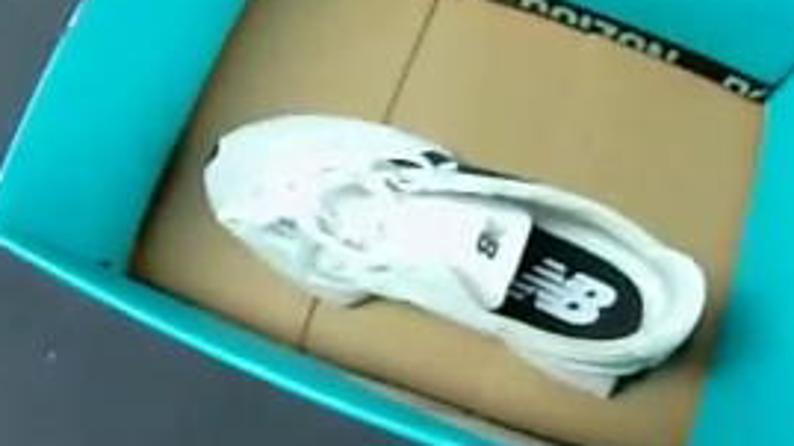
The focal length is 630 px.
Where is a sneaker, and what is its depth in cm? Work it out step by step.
Position in the image: (355, 211)
Edges: (429, 311), (477, 171)
Apparent span = sqrt((477 - 429)^2 + (311 - 171)^2) = 148 px
Physical span: about 7.2 cm
Distance = focal length * physical span / apparent span = 630 * 7.2 / 148 = 30.6 cm
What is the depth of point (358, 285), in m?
0.320
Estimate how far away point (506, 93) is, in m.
0.412
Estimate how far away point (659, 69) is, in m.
0.412
